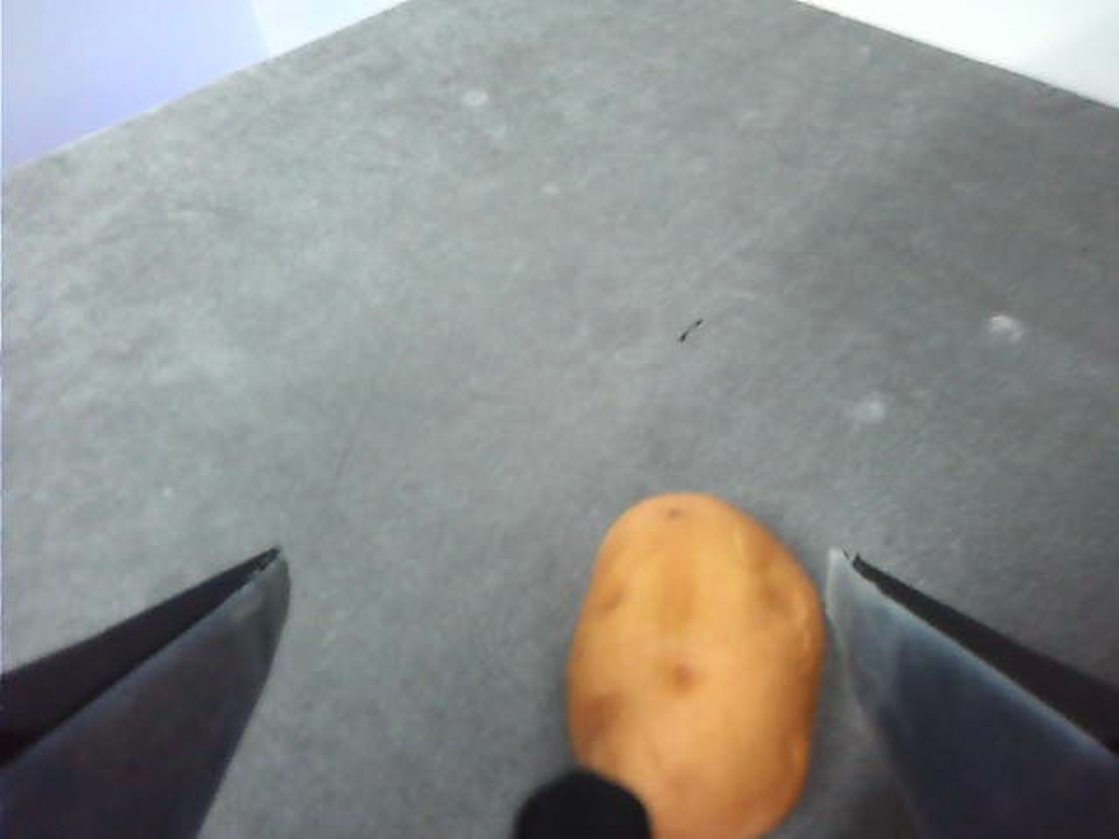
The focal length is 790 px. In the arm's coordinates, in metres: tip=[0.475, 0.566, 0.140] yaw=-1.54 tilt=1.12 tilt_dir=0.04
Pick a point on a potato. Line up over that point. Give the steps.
Potato: at (698, 665)
Spot straight below the gripper: (576, 742)
Error right in the picture ≈ 0.027 m
Error up in the picture ≈ 0.010 m
Picture right, in the arm's axes = (cos(yaw), sin(yaw)) = (cos(-1.54), sin(-1.54)) = (0.031, -1.000)
Picture up, in the arm's axes = (-sin(yaw), cos(yaw)) = (1.000, 0.031)
Move = error right * picture right + error up * picture up = 0.027 * (0.031, -1.000) + 0.010 * (1.000, 0.031) = (0.011, -0.027) m
Target = tip + move = (0.475, 0.566) + (0.011, -0.027) = (0.486, 0.539) m
Length of the move = sqrt(0.011^2 + (-0.027)^2) = 0.029 m
Lined up already (within 0.02 m)? 0.029 >= 0.02, so no
